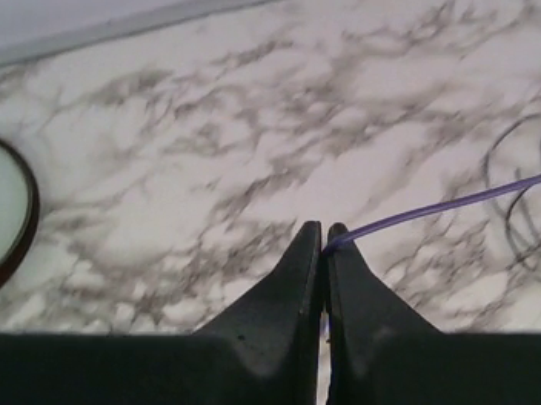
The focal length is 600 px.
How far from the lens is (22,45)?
712 mm

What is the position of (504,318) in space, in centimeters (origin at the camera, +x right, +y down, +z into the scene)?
(22.6, 11.2, 57.0)

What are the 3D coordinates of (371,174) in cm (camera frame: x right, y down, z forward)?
(10.7, -3.0, 63.2)

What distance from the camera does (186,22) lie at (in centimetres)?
71.7

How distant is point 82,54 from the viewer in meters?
0.700

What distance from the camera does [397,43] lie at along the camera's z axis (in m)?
0.693

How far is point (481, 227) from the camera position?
605 millimetres

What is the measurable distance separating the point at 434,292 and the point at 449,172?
0.132m

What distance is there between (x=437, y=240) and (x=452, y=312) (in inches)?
2.89

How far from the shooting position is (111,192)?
0.635 metres

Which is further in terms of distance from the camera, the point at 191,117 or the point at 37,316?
the point at 191,117

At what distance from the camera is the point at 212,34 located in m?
0.705

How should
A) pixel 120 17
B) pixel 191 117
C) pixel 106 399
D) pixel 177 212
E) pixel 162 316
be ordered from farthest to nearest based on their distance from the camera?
pixel 120 17 → pixel 191 117 → pixel 177 212 → pixel 162 316 → pixel 106 399

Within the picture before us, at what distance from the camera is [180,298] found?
23.29 inches

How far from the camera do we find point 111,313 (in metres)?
0.589

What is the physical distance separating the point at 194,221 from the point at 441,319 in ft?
0.858

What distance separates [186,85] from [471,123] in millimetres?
321

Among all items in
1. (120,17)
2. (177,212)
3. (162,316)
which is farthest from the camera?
(120,17)

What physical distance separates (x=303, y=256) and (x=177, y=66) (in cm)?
60.6

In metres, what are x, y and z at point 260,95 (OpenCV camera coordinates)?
(-0.011, -0.120, 0.672)

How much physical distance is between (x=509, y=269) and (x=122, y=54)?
485 mm

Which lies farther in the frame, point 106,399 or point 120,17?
point 120,17

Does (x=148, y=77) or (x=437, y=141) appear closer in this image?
(x=437, y=141)
